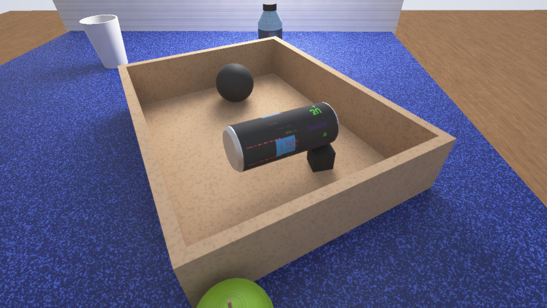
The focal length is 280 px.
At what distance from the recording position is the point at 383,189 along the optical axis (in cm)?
27.8

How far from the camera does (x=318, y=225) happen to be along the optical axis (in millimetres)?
256

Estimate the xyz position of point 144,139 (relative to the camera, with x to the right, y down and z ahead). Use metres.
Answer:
(-0.140, -0.016, 0.301)

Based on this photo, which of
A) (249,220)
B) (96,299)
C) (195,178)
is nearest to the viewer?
(249,220)

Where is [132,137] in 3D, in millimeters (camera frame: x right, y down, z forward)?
(-220, -26, 432)

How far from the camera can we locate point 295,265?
267 mm

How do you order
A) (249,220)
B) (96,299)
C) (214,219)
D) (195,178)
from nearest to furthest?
(249,220) → (96,299) → (214,219) → (195,178)

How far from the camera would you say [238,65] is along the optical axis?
472 millimetres

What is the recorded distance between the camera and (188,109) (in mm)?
489

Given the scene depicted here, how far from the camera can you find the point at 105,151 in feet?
1.33

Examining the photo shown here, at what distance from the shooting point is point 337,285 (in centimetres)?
25.2

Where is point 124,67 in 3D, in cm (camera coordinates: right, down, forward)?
(-24.4, -14.1, 45.3)

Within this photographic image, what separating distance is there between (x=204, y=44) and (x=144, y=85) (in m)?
0.32

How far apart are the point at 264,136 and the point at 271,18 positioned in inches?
15.99

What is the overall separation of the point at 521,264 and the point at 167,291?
33.5 cm

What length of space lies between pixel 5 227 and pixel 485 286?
49.3cm

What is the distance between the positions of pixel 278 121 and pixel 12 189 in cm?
34.8

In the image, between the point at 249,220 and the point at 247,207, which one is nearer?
the point at 249,220

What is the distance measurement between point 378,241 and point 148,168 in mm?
242

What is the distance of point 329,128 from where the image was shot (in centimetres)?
32.6

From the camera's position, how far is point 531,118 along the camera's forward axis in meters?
1.92

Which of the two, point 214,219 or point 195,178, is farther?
point 195,178
